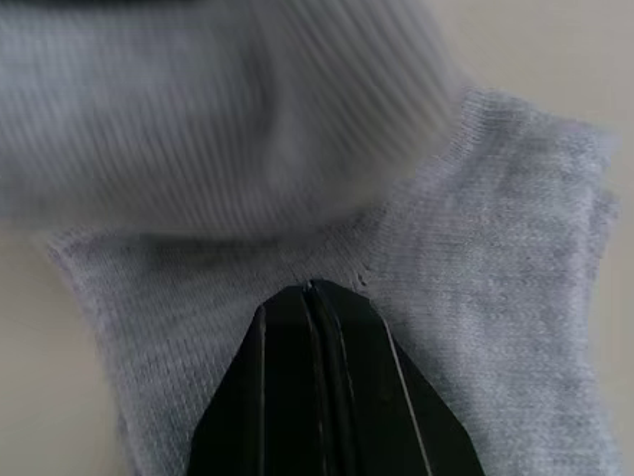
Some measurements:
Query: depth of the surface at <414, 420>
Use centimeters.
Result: Looks like 6 cm.
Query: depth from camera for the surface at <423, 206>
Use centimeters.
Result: It's roughly 9 cm from the lens.
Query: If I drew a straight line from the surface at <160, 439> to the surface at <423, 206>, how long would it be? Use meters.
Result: My estimate is 0.06 m.
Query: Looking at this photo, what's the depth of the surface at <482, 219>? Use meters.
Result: Roughly 0.09 m from the viewpoint.
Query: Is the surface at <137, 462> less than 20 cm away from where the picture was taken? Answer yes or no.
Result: Yes
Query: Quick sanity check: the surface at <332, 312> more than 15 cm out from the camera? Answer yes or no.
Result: No
